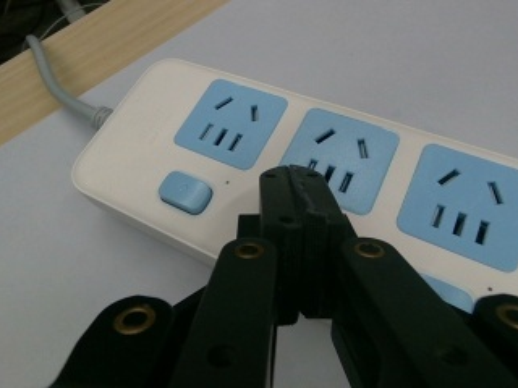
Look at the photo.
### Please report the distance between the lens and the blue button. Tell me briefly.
About 11.9 centimetres from the camera.

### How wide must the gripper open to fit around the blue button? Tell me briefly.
1.2 centimetres

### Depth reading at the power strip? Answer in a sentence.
It's about 11.3 centimetres away.

